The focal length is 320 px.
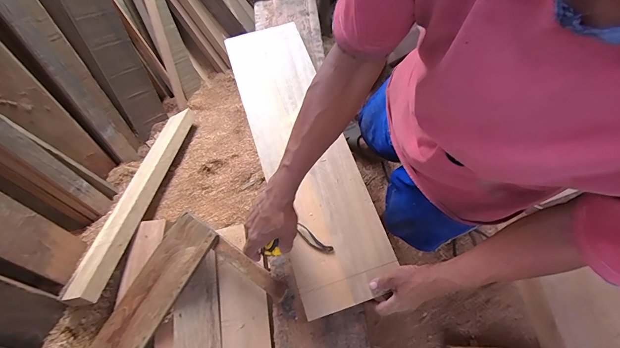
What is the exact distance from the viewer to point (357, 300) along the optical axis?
59.9 cm

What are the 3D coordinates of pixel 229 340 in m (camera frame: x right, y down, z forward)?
(-0.168, 0.348, 0.668)

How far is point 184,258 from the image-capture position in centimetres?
69.5

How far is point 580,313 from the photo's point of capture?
3.123 feet

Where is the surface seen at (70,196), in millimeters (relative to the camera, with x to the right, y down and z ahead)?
(-624, 60, 834)

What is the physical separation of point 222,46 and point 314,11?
1.871 feet

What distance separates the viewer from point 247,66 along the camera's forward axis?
80.9 cm

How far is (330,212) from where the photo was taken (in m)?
0.669

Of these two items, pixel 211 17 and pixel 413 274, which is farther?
pixel 211 17

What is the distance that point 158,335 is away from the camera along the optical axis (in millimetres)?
709

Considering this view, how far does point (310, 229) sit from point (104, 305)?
572mm

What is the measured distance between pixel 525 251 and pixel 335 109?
1.058ft

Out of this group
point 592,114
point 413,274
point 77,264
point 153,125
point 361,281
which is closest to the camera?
point 592,114

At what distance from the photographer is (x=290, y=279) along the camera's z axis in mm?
651

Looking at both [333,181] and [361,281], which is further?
[333,181]

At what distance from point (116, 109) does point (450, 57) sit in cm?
105.0

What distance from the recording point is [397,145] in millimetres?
659

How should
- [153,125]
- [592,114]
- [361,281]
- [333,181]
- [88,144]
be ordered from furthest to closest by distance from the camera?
[153,125], [88,144], [333,181], [361,281], [592,114]

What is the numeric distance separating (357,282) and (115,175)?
0.826 metres

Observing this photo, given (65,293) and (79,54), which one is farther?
(79,54)

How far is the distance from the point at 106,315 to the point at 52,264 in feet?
0.580

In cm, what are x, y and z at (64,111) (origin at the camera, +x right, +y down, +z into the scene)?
(-66.0, -16.9, 86.2)

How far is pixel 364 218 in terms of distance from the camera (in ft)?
2.178
